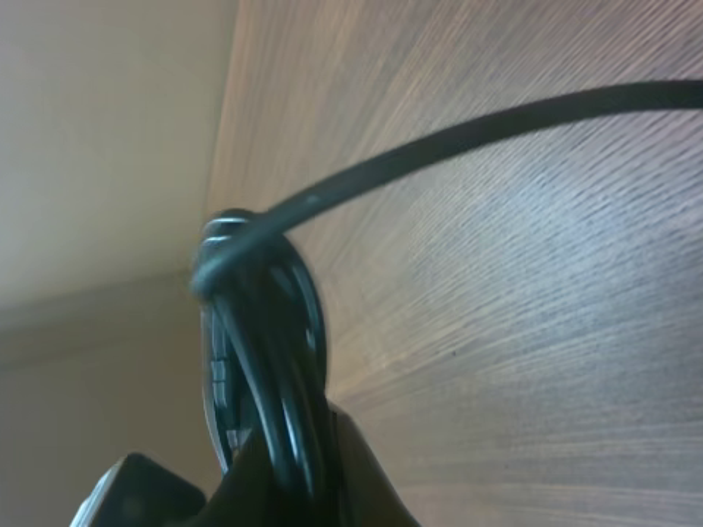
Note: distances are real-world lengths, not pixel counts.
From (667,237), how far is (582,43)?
0.251 feet

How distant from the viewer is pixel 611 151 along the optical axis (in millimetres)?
182

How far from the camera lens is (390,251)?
0.326 meters

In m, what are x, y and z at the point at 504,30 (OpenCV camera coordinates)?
(0.065, -0.100, 0.207)

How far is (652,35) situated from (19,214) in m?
0.715

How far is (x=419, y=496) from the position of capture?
0.374m

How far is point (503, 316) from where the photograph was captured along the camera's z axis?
0.820 feet

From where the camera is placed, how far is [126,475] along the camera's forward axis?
0.184 m

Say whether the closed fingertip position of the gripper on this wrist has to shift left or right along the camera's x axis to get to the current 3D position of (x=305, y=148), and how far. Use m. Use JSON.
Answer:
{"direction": "left", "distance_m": 0.031}

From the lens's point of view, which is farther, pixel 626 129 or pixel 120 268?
pixel 120 268

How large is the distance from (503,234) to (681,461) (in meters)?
0.112

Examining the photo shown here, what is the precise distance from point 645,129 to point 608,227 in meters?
0.038

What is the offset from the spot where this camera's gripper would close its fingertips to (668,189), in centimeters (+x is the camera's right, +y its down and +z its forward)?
(11.5, -5.9, 7.4)

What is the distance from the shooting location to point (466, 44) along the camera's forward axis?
227 mm

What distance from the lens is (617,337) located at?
0.647 feet

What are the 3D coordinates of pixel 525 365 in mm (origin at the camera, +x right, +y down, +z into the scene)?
(85, 51, 244)

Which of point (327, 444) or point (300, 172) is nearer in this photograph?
point (327, 444)

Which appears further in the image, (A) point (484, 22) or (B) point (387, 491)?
(A) point (484, 22)

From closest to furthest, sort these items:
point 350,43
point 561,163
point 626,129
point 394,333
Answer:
1. point 626,129
2. point 561,163
3. point 350,43
4. point 394,333

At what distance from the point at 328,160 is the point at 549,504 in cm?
26.7

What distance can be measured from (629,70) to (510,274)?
0.100 metres

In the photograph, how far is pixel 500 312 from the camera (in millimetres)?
250

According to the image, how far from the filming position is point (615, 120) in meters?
0.178

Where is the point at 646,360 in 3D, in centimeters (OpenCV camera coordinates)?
(11.1, 3.7, 18.9)

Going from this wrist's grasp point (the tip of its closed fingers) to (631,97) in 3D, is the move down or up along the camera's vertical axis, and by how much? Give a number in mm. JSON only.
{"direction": "up", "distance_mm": 91}

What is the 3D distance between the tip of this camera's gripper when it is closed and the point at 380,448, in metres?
0.346

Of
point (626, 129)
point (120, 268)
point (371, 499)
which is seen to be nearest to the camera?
point (371, 499)
